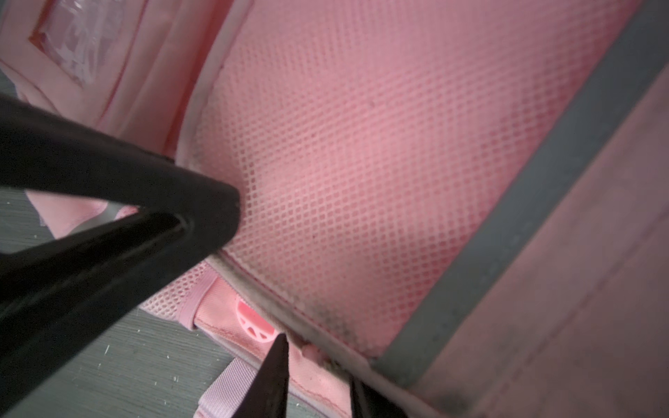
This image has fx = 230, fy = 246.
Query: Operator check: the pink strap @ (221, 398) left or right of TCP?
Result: From what I can see, left.
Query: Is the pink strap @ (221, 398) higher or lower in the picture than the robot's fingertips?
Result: In the picture, the pink strap @ (221, 398) appears lower than the robot's fingertips.
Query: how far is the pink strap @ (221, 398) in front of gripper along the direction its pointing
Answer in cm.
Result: Around 4cm to go.
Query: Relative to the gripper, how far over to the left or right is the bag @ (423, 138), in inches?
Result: My estimate is 1in to the right.
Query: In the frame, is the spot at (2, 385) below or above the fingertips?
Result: The spot at (2, 385) appears below the fingertips in the frame.
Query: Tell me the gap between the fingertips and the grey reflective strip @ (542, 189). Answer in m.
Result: Looks like 0.09m.
